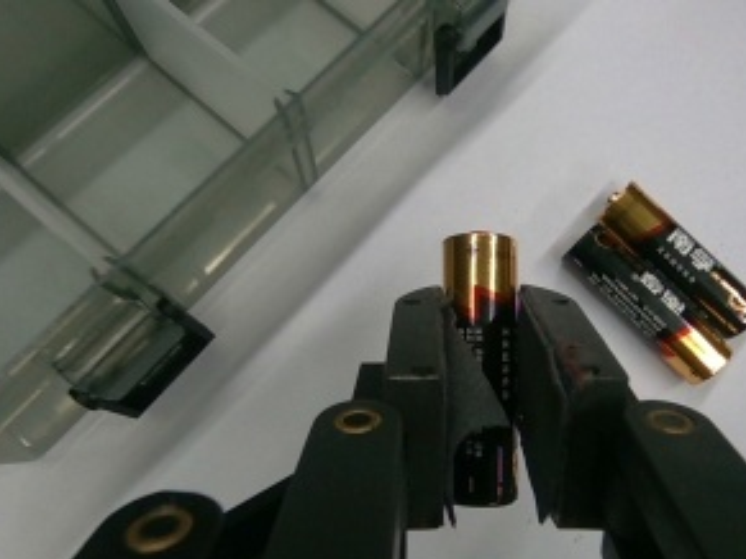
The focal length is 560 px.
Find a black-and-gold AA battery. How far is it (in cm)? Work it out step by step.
Pixel: (654, 237)
Opposite edges: (666, 276), (695, 244)
Size in pixels = √((695 − 666)² + (276 − 244)²) = 43 px
True size ≈ 1.1 cm
Depth = focal length × true size / size in pixels = 560 × 1.1 / 43 = 14.3 cm
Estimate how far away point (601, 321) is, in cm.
15.1
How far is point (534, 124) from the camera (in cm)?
16.3
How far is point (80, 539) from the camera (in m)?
0.13
